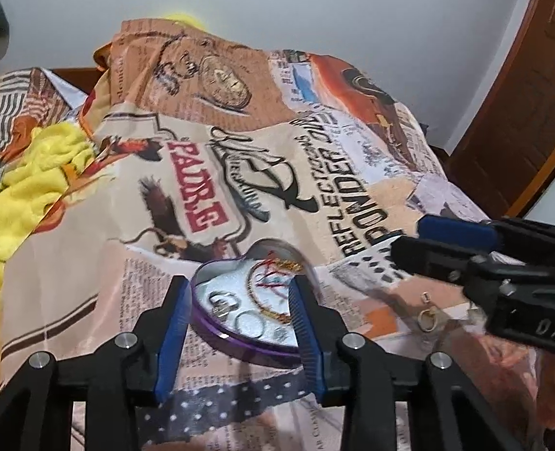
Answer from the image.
What's the z-distance of the heart-shaped tin at pixel column 240, row 346 from the camera in metres?
about 0.19 m
What's the z-distance of the spot at pixel column 74, row 348 from the camera in metres?
about 0.16 m
farther from camera: the spot at pixel column 251, row 191 than the spot at pixel column 170, row 356? Write 1 for yes and 0 for no.
1
Find which of the spot at pixel column 475, row 140 and the yellow blanket at pixel column 11, row 207 lies farther from the camera.
the spot at pixel column 475, row 140
Judging from the image, how far is the spot at pixel column 251, row 191 from the yellow blanket at pixel column 11, row 207 in metres?
about 0.29 m
Need depth of the spot at pixel column 468, row 91 from the camera. (Unit: metres)
about 1.73 m
Camera-wise, the spot at pixel column 459, row 283 or the spot at pixel column 395, row 7, which is closer?
the spot at pixel column 459, row 283
Checking: how far is the spot at pixel column 468, row 91 from the heart-shaped tin at pixel column 240, row 346 in metres?
about 2.37 m
